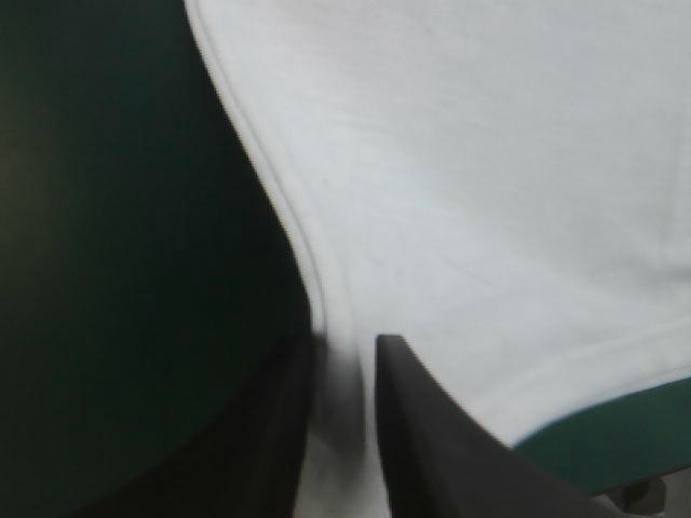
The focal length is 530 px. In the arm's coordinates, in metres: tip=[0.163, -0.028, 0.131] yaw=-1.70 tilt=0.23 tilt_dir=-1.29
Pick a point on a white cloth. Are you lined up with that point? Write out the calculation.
White cloth: at (473, 162)
Spot straight below the gripper: (311, 291)
Gap right in the picture ≈ 0.056 m
Gap up in the picture ≈ 0.036 m
Picture right, in the arm's axes = (cos(yaw), sin(yaw)) = (cos(-1.70), sin(-1.70)) = (-0.129, -0.992)
Picture up, in the arm's axes = (-sin(yaw), cos(yaw)) = (0.992, -0.129)
Move = gap right × picture right + gap up × picture up = 0.056 × (-0.129, -0.992) + 0.036 × (0.992, -0.129) = (0.028, -0.060) m
New position = tip + move = (0.163, -0.028) + (0.028, -0.060) = (0.191, -0.088) m
Distance to move = √(0.028² + (-0.060)²) = 0.066 m
Lined up (within 0.02 m)? 0.066 ≥ 0.02, so no
